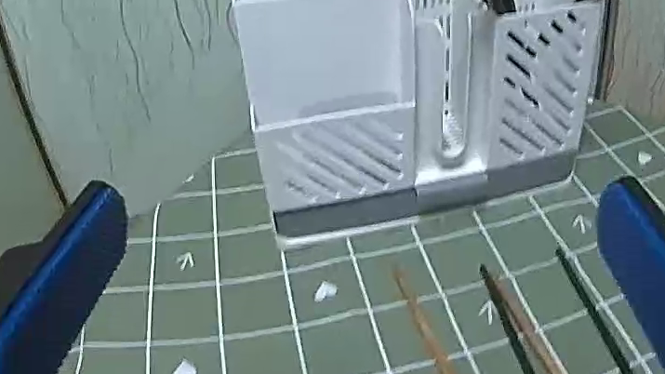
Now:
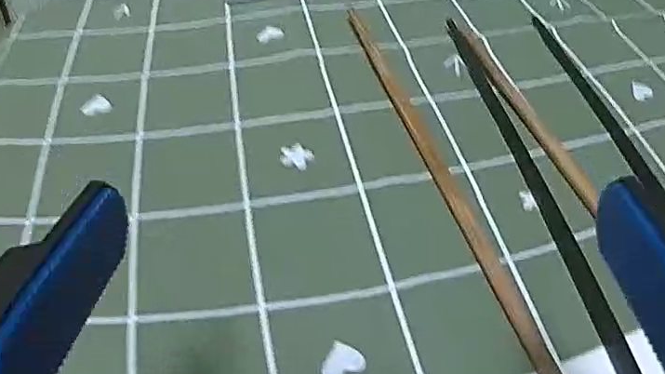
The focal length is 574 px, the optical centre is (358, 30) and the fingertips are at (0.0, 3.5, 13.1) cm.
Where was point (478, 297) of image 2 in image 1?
out of view
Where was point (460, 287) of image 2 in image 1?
out of view
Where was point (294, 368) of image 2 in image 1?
out of view
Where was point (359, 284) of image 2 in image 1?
out of view
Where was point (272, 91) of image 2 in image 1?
[333, 355]
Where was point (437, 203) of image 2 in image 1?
out of view
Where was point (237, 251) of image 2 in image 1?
out of view
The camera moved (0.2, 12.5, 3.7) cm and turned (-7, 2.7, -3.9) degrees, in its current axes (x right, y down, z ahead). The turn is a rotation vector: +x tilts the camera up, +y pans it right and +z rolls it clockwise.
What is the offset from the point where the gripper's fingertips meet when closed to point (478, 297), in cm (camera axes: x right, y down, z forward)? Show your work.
Same point in image 1: out of view, so can't triangulate
Depth ≈ 19.6 cm
Right of the camera ≈ 4.5 cm
Down from the camera ≈ 10.0 cm
From the fingertips = (right, down, depth) - fingertips = (4.5, 10.0, 19.6) - (0.0, 3.5, 13.1) = (4.5, 6.5, 6.5) cm
Is that point where the fingertips would close? no
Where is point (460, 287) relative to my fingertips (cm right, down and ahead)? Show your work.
Same point in image 1: out of view, so can't triangulate
Depth ≈ 20.0 cm
Right of the camera ≈ 3.9 cm
Down from the camera ≈ 9.7 cm
From the fingertips = (right, down, depth) - fingertips = (3.9, 9.7, 20.0) - (0.0, 3.5, 13.1) = (3.9, 6.2, 6.9) cm
Is that point where the fingertips would close? no
